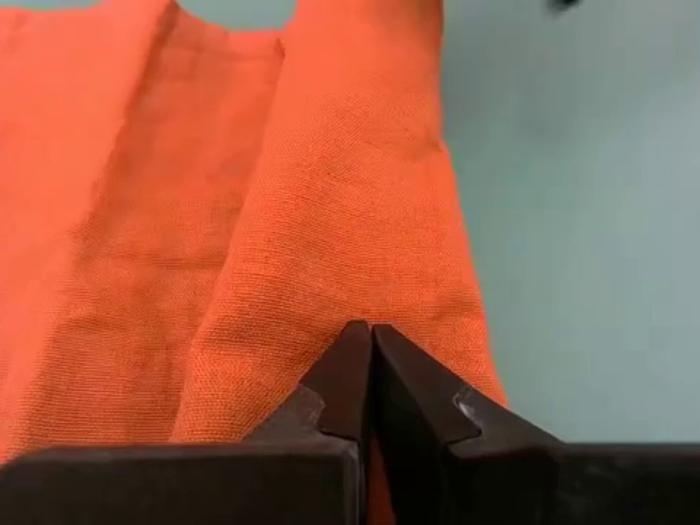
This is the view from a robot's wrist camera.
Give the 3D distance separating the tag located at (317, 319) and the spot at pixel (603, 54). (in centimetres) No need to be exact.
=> Tag not found.
I need the actual distance from the spot at pixel (428, 159) to the towel located at (337, 277), not the on-screen one. (in centimetres) No need to be exact.
=> Approx. 5 cm.
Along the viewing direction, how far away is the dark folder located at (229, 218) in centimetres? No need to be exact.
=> No dark folder in view.
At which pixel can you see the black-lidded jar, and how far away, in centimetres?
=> Black-lidded jar not found.
